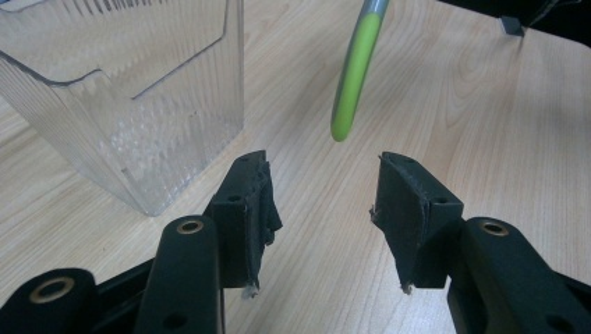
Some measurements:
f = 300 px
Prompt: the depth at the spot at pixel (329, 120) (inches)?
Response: About 9.9 inches.

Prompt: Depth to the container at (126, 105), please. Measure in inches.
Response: 5.0 inches.

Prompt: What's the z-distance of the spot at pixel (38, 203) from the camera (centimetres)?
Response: Approximately 19.0 centimetres.

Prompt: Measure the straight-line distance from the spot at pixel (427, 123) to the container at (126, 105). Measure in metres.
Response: I get 0.226 metres.

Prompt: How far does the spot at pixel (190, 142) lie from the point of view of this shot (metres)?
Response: 0.184 metres.

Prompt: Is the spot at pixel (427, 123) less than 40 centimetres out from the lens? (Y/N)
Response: Y

